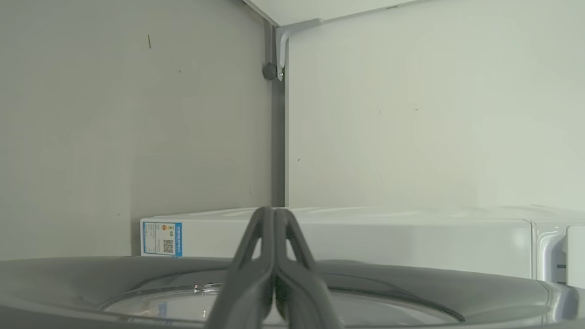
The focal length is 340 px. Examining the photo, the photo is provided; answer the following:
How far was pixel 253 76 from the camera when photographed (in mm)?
1100

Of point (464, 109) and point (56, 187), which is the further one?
point (464, 109)

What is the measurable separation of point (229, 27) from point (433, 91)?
1.986 ft

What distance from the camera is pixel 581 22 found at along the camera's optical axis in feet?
2.286

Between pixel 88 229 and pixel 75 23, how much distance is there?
0.363 metres

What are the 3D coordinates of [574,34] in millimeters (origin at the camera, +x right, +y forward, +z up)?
(583, 702, 269)

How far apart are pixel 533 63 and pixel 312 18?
1.784 ft

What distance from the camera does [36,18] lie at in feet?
1.688

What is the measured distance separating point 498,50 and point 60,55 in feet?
2.871

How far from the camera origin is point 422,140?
821 mm

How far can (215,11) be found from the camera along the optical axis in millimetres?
953

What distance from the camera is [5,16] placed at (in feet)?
1.554

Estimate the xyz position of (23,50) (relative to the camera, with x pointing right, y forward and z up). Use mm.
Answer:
(-413, 493, 176)

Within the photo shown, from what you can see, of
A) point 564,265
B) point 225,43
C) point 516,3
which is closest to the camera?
point 564,265

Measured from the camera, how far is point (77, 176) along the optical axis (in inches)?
21.73

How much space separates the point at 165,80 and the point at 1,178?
388 millimetres

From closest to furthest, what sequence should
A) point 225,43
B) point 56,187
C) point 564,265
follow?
point 564,265
point 56,187
point 225,43

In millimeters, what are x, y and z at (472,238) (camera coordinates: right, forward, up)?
(212, 407, -88)

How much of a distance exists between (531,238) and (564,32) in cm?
57.1

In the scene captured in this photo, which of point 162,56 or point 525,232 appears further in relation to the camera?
point 162,56

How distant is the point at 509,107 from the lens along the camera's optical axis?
748 mm

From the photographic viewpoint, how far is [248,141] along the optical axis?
3.408ft
